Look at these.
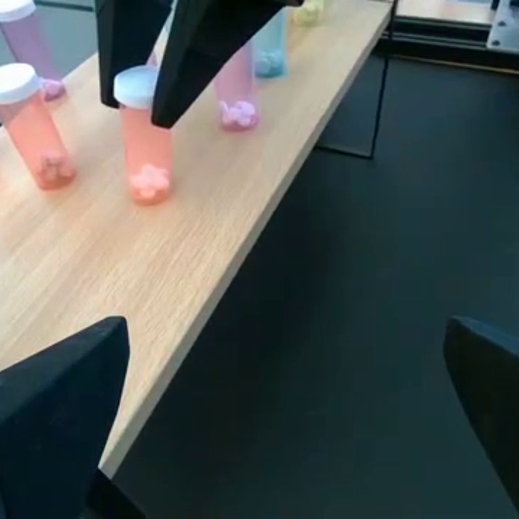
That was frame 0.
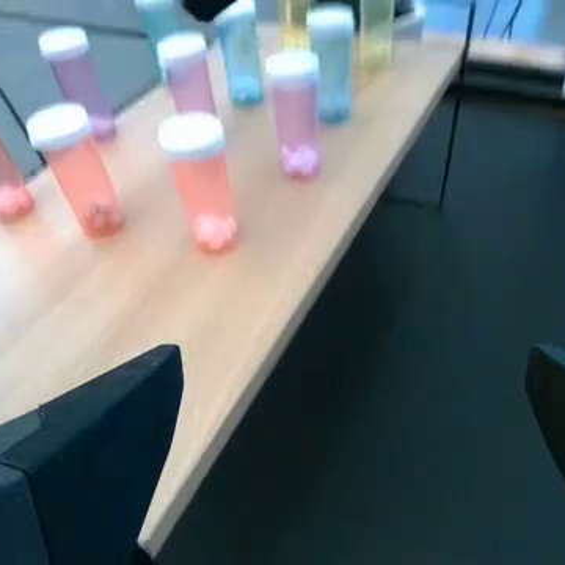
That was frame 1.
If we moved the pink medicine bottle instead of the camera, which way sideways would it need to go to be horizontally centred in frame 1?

Right

